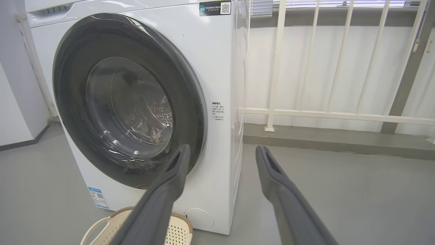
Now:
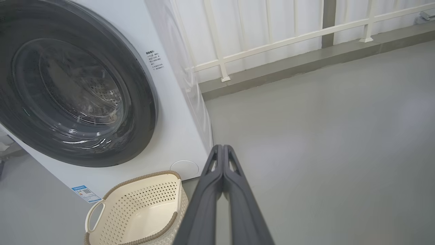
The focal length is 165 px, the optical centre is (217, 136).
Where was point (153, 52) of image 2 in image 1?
[219, 104]
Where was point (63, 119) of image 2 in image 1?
[113, 129]
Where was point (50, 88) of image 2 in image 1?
[114, 97]
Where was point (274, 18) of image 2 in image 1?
[338, 90]
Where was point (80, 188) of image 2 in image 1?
[95, 190]
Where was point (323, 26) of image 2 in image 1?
[390, 113]
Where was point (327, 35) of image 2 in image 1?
[390, 122]
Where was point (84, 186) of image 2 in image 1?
[100, 191]
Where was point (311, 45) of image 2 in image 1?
[369, 126]
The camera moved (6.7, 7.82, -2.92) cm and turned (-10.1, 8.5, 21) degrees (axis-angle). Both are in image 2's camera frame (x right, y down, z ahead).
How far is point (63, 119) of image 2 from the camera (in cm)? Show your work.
Match in image 1: (113, 129)
Lens distortion: too large to triangulate
Depth ≈ 53.8 cm
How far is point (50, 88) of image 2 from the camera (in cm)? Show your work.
Match in image 1: (114, 97)
Lens distortion: too large to triangulate
Depth ≈ 48.4 cm
